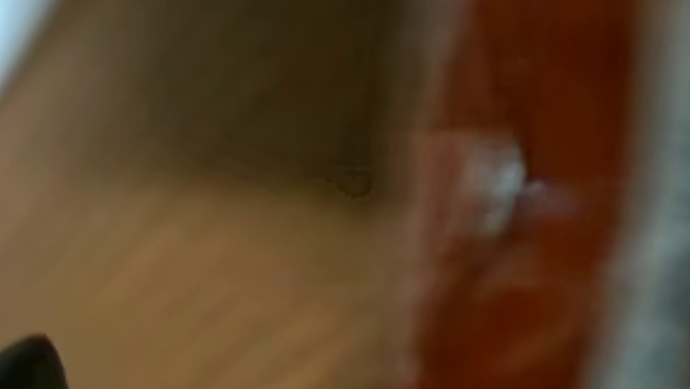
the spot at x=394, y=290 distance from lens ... 125 mm
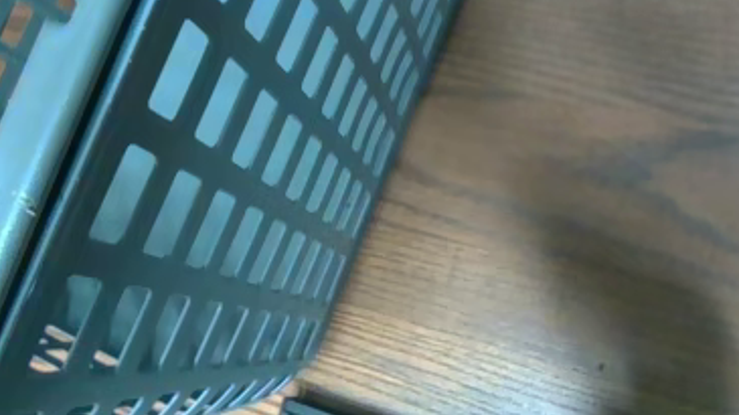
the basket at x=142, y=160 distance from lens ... 152 mm
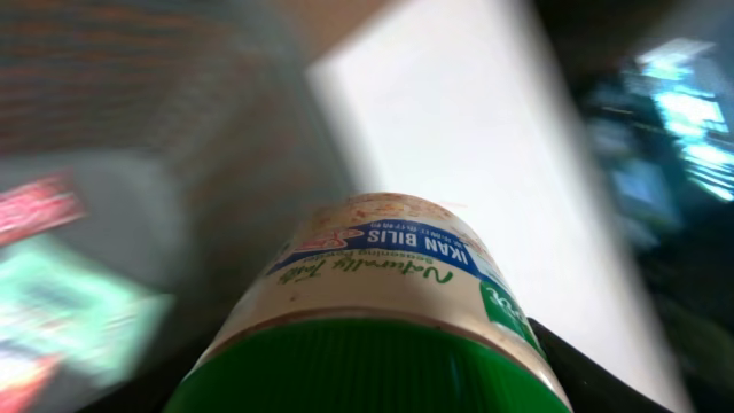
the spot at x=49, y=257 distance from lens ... 348 mm
